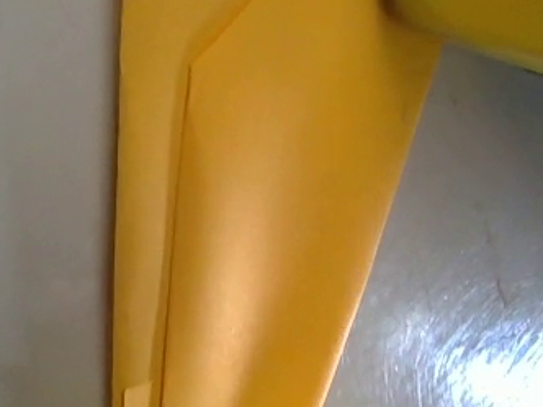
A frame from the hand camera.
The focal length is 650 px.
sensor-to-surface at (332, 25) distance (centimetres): 9.4
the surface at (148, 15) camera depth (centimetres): 7.2
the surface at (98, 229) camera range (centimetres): 7.2
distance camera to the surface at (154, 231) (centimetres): 7.6
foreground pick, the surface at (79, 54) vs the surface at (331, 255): surface at (79, 54)
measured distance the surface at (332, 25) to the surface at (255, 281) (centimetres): 3.8
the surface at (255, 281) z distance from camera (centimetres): 9.0
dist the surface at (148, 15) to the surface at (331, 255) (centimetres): 4.8
